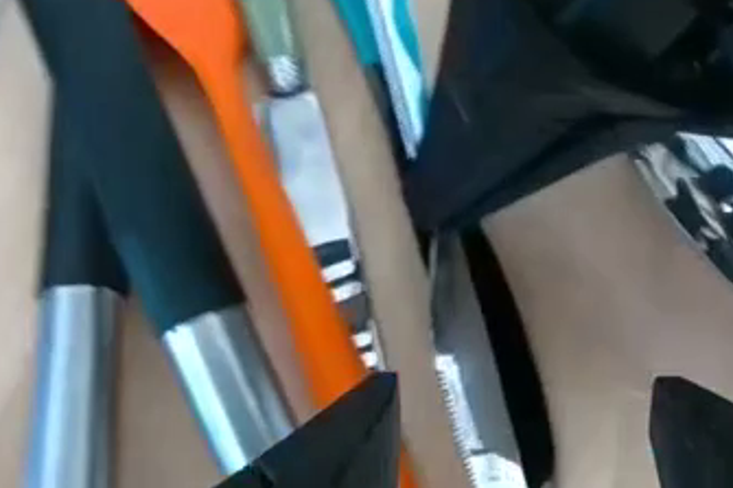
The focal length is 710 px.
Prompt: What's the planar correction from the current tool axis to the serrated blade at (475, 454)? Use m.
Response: The sideways and vertical offset from the gripper's axis to the serrated blade at (475, 454) is 0.009 m to the left and 0.039 m down.

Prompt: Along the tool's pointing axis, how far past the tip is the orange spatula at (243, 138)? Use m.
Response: 0.092 m more.

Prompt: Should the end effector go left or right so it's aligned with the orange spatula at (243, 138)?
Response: Going by the photo, left.

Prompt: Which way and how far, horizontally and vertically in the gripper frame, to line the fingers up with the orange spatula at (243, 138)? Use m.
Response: You'd move 0.070 m to the left and 0.027 m up.

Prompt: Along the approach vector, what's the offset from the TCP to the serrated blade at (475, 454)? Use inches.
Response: 1.8 in from the fingertips.

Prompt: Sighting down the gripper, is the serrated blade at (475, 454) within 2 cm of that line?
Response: No.

